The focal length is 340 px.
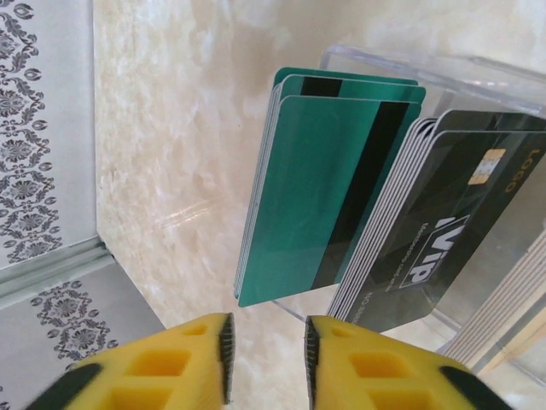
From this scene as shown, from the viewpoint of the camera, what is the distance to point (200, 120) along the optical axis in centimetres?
24.3

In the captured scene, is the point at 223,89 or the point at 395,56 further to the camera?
the point at 223,89

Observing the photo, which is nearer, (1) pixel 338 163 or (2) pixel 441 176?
(2) pixel 441 176

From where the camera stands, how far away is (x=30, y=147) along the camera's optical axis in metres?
0.388

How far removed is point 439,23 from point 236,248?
7.52 inches

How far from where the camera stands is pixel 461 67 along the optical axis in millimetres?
125

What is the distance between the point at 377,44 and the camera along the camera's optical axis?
0.143m

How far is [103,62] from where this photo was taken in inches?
12.49

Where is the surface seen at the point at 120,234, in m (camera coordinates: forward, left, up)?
(0.428, 0.188, -0.034)

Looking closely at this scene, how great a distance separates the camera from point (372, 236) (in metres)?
0.097

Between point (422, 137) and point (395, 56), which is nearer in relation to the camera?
point (422, 137)

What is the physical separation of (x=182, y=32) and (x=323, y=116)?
0.176 metres

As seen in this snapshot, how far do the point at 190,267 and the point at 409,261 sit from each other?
252mm

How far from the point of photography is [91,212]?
0.513 meters

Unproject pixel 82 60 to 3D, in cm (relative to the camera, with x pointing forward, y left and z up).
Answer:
(35.9, 20.0, 16.0)

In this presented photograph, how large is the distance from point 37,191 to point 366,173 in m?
0.459

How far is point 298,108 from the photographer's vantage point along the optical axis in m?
0.093
